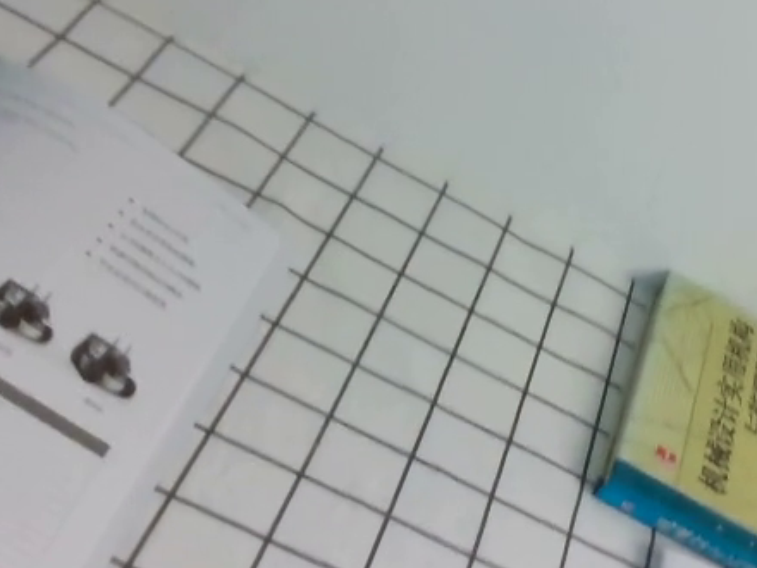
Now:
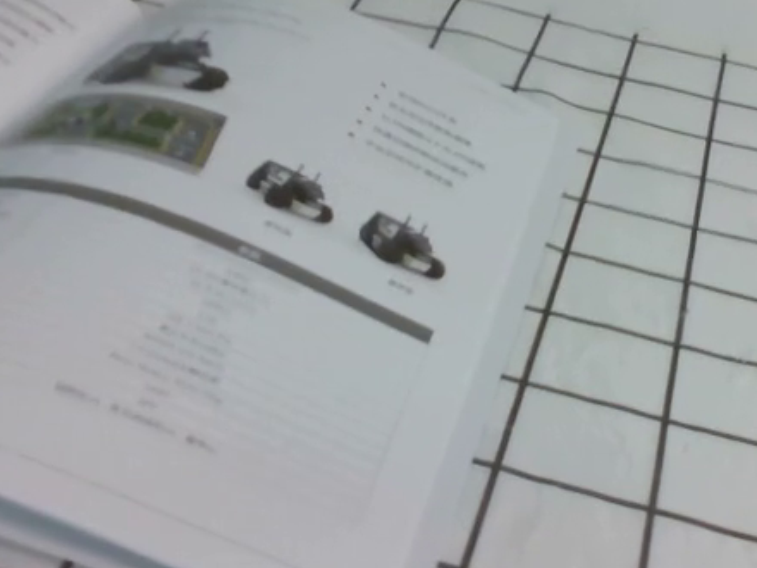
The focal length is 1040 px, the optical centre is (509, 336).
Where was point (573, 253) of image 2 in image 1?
[250, 377]
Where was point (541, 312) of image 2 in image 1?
[205, 431]
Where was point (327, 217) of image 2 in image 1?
[47, 338]
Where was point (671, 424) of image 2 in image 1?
[271, 543]
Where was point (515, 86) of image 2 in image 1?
[257, 192]
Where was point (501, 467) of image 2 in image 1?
[131, 567]
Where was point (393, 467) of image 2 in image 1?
[47, 563]
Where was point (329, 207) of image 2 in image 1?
[51, 327]
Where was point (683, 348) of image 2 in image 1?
[305, 477]
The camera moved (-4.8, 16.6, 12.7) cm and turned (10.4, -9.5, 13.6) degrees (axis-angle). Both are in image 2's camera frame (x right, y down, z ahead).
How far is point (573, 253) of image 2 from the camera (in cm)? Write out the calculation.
Match in image 1: (250, 377)
Lens distortion: small
With the camera's turn undone = (250, 377) rotated by (-10.4, 9.5, -13.6) degrees = (461, 605)
Disparity in y = 605 − 253 = 352 px
Pixels from centre = 605 − 336 = 269 px
Depth = (focal length × move down − pixels from centre × move ahead) ÷ disparity = (1040 × 16.6 − 269 × 12.7) ÷ 352 = (17264 − 3416.3) ÷ 352 = 13847.7 ÷ 352 = 39.3 cm
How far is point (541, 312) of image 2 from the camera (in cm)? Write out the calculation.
Match in image 1: (205, 431)
Lens distortion: small
With the camera's turn undone = (205, 431) rotated by (-10.4, 9.5, -13.6) degrees = (429, 669)
Disparity in y = 669 − 312 = 357 px
Pixels from centre = 669 − 336 = 333 px
Depth = (focal length × move down − pixels from centre × move ahead) ÷ disparity = (1040 × 16.6 − 333 × 12.7) ÷ 357 = (17264 − 4229.1) ÷ 357 = 13034.9 ÷ 357 = 36.5 cm
